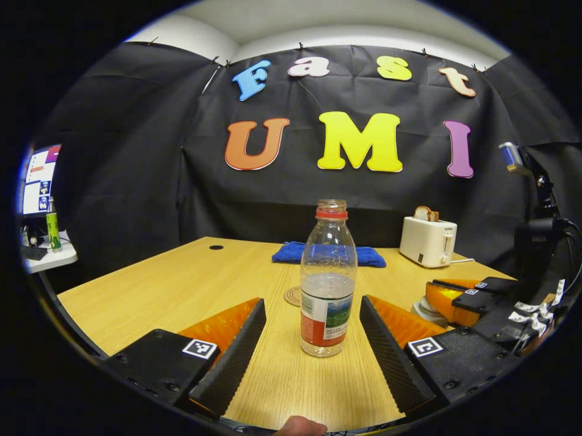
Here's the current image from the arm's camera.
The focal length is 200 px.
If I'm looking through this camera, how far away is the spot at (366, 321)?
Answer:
4.6in.
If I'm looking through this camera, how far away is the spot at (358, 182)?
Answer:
26.2in.
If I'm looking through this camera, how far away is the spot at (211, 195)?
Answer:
30.6in.
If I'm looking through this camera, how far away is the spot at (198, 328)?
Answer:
3.5in.
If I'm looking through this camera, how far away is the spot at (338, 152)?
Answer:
26.9in.
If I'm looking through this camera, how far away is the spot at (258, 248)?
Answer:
26.0in.
